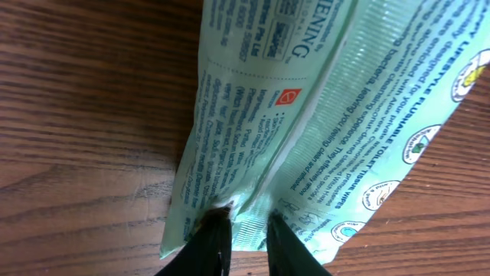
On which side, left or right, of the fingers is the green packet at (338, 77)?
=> Easy: right.
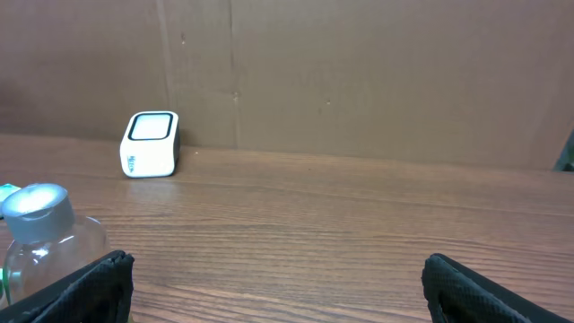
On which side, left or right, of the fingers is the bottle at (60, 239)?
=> Easy: left.
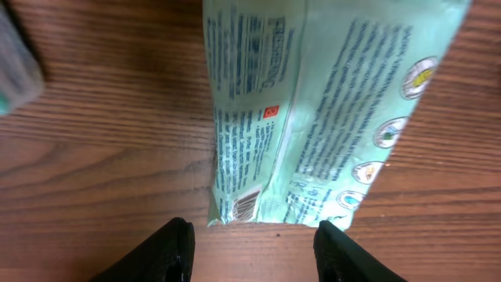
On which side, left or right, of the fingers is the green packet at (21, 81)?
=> Easy: left.
